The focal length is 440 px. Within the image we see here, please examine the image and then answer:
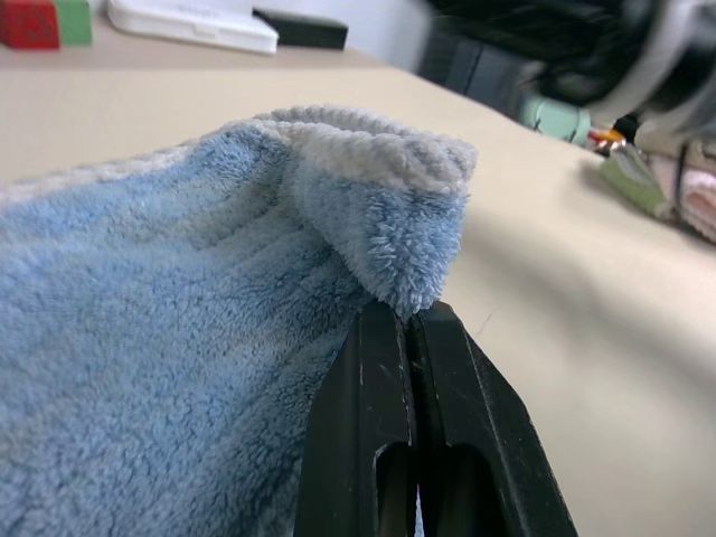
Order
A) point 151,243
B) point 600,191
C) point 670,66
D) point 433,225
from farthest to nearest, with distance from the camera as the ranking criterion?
point 600,191 → point 670,66 → point 151,243 → point 433,225

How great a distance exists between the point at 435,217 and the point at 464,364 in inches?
1.17

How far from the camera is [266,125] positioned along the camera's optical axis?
14.2 cm

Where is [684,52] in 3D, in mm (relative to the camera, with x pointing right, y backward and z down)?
(134, -178, -89)

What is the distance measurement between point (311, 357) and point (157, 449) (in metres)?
0.03

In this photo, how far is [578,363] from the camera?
0.22m

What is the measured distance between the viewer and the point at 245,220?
5.16 inches

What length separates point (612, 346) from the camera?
238mm

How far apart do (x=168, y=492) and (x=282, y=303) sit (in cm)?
4.6

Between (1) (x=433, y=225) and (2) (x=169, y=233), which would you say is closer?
(1) (x=433, y=225)

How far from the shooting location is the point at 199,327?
10.2 centimetres

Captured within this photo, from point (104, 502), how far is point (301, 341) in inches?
1.80

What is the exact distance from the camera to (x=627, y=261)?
0.35 metres

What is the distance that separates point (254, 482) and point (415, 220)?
0.06 m

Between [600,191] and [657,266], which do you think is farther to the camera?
[600,191]

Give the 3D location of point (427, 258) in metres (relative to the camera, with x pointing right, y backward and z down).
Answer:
(0.013, -0.084, -0.002)

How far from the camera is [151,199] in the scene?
14.1cm

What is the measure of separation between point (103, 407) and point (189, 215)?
6.8 cm

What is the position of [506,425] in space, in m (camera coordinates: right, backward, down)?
(0.021, -0.062, 0.022)

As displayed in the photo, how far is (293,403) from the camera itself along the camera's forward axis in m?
0.09

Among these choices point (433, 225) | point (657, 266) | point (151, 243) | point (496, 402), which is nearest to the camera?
point (496, 402)

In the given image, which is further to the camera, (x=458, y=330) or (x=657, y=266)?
(x=657, y=266)

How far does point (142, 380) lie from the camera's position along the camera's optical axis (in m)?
0.09
